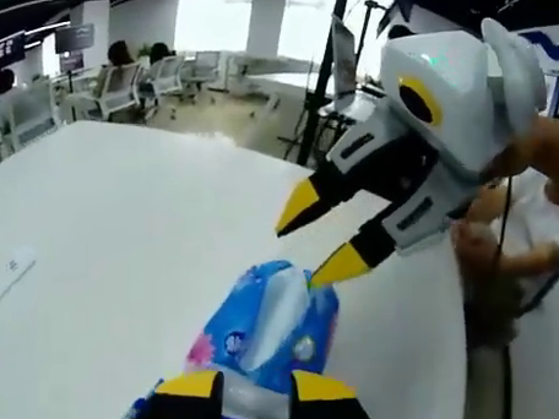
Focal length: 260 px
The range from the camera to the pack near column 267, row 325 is eighteen centimetres.
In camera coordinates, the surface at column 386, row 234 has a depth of fifteen centimetres.
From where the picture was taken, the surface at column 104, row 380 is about fifteen centimetres away.
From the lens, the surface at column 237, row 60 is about three hundred seventy-eight centimetres away.
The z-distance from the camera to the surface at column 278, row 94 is one hundred eighty centimetres.
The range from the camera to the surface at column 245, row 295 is twenty centimetres.
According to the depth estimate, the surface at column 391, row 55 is ten centimetres from the camera.
